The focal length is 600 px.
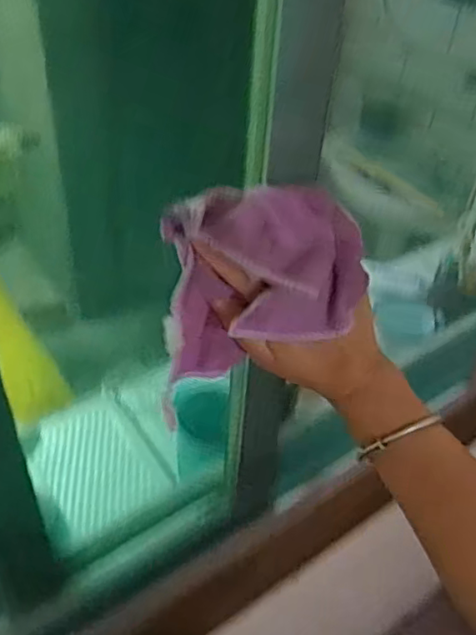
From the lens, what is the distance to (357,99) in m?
1.87

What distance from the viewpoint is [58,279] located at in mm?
2177

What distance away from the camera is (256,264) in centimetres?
34.5

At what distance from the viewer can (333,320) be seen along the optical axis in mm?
388

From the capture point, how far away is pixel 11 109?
1860mm

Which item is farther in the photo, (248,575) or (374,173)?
(374,173)

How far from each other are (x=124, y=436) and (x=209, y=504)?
0.20 meters

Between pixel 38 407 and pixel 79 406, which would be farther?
pixel 38 407

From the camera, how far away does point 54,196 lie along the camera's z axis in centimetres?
202.4

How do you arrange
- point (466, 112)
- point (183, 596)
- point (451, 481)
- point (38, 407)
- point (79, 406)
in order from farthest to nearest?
point (466, 112) → point (38, 407) → point (79, 406) → point (183, 596) → point (451, 481)

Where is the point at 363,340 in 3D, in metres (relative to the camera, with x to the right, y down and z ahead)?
(0.085, 0.015, 0.409)

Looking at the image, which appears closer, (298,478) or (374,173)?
(298,478)

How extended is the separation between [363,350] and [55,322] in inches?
78.32

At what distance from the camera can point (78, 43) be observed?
2100 millimetres

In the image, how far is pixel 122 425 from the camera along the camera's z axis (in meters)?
0.74

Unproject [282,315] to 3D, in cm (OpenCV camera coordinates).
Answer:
(2.8, -0.1, 38.4)

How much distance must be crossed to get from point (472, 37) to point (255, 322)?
1626 mm

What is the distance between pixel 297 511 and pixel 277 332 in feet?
1.08

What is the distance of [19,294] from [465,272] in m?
1.75

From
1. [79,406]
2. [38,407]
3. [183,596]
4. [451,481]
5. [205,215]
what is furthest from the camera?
[38,407]

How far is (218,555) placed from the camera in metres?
0.61

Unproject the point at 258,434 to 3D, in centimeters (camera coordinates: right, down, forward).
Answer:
(1.9, 11.3, 58.9)

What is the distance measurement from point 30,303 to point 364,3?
150.4cm
